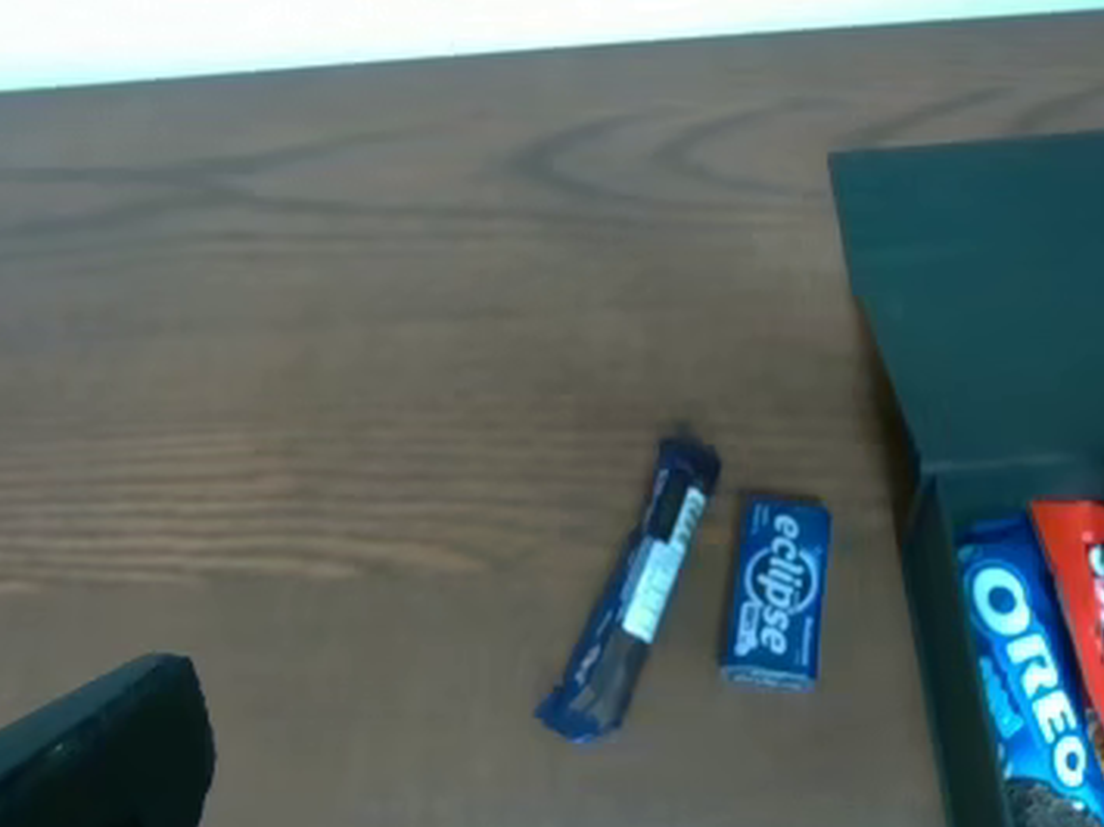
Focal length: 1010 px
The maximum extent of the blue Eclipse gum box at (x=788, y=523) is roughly 82 mm.
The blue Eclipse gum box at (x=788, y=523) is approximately 37 mm in width.
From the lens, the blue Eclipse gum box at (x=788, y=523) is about 449 mm away.
